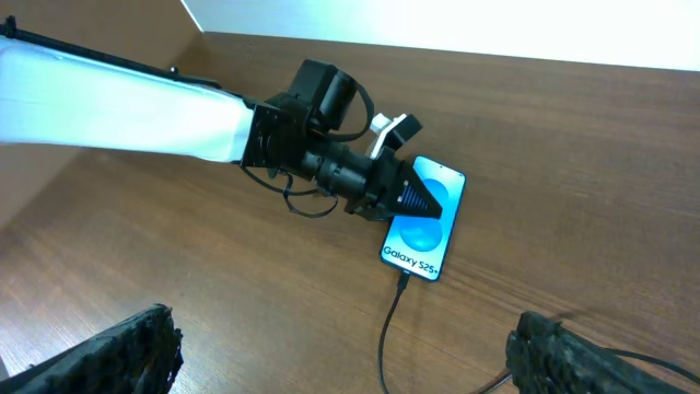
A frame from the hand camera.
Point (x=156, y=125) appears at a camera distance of 25.0 centimetres.
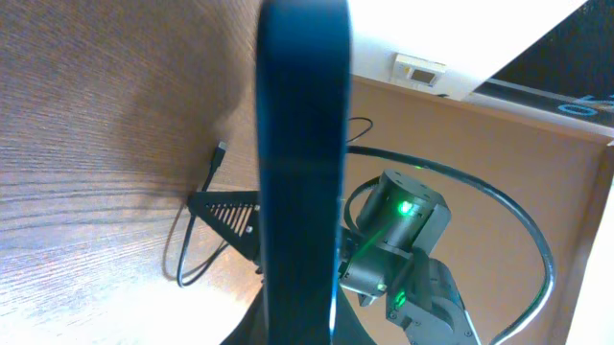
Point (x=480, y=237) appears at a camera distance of 88.6 centimetres.
